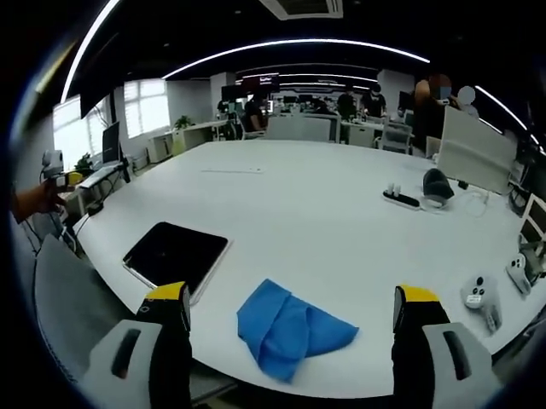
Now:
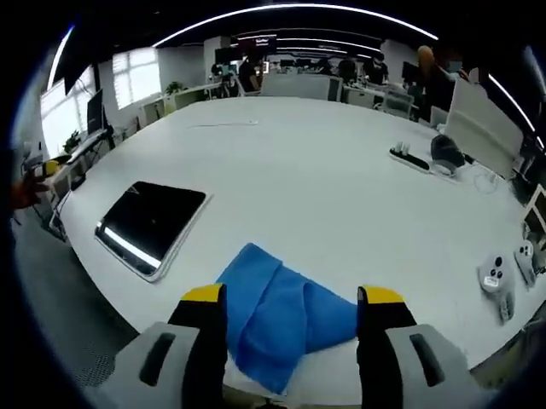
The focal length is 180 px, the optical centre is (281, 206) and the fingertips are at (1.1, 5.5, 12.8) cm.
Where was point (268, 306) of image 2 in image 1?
[281, 322]
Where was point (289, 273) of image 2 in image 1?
[296, 300]
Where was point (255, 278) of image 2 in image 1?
[271, 303]
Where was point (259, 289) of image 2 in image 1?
[274, 311]
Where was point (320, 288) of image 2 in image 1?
[319, 311]
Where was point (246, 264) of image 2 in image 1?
[264, 294]
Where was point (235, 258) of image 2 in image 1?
[255, 290]
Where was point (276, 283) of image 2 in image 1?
[287, 306]
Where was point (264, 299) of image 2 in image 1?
[278, 317]
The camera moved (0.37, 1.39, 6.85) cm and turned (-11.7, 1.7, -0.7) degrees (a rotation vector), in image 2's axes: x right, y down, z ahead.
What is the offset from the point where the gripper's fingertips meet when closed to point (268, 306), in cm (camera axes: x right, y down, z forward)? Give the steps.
Match in image 1: (281, 322)
Lens distortion: too large to triangulate
Depth by eye ≈ 13.7 cm
Right of the camera ≈ -1.2 cm
Down from the camera ≈ 8.6 cm
Offset = (right, down, depth) - fingertips = (-1.2, 8.6, 13.7) - (1.1, 5.5, 12.8) = (-2.3, 3.1, 0.9) cm
If I closed now, would that point be between the fingertips? no
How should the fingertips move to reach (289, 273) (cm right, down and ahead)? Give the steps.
Match in image 1: (296, 300)
Lens distortion: too large to triangulate
Depth by eye ≈ 16.5 cm
Right of the camera ≈ 0.7 cm
Down from the camera ≈ 6.5 cm
Offset = (right, down, depth) - fingertips = (0.7, 6.5, 16.5) - (1.1, 5.5, 12.8) = (-0.4, 1.0, 3.7) cm
If I closed now, would that point be between the fingertips? no
